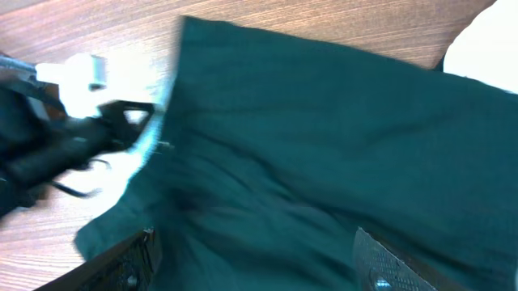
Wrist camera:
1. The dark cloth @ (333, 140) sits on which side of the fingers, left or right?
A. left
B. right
B
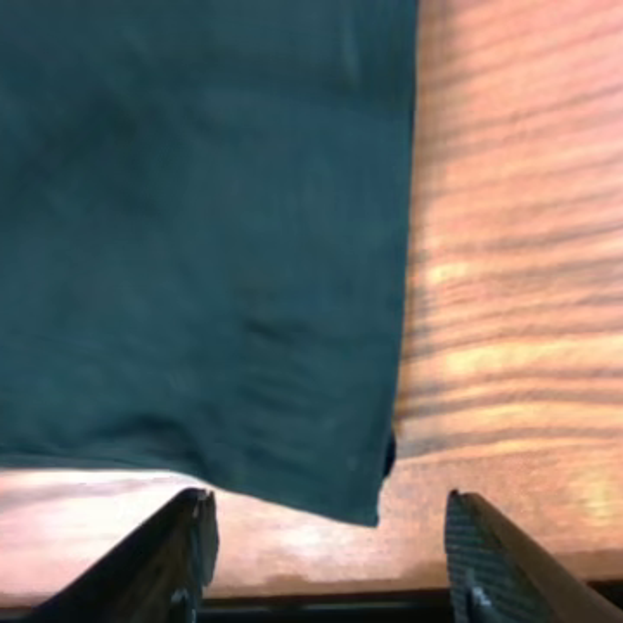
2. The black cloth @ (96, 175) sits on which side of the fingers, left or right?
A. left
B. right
A
